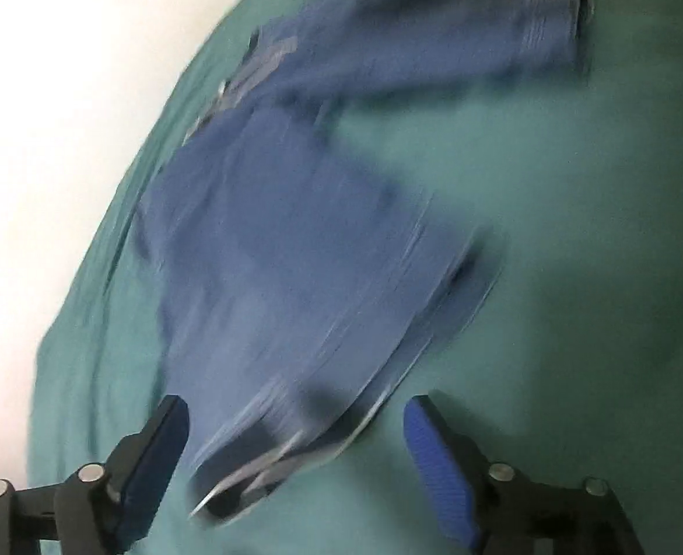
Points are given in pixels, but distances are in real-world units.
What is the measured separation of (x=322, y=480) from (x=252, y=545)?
4.9cm

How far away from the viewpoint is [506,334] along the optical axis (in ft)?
0.310

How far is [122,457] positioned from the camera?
2.62 inches

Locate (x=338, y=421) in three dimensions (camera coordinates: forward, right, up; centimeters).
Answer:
(11.6, 0.0, -4.9)

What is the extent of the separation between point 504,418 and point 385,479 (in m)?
0.041

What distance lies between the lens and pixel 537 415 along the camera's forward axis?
3.13 inches

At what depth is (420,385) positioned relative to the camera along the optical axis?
105mm

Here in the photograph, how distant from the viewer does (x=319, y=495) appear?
0.353ft

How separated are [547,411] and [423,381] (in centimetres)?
4.0

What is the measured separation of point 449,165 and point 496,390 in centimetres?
8.4

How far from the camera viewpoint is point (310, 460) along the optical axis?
114mm

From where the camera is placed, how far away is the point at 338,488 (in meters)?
0.105

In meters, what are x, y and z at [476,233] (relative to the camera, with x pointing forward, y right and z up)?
(0.113, 0.045, 0.015)

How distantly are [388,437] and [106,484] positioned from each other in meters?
0.082

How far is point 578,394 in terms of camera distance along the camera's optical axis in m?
0.074

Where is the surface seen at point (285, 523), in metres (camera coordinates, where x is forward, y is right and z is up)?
(0.110, -0.018, -0.092)

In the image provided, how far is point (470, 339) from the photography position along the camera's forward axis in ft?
0.331
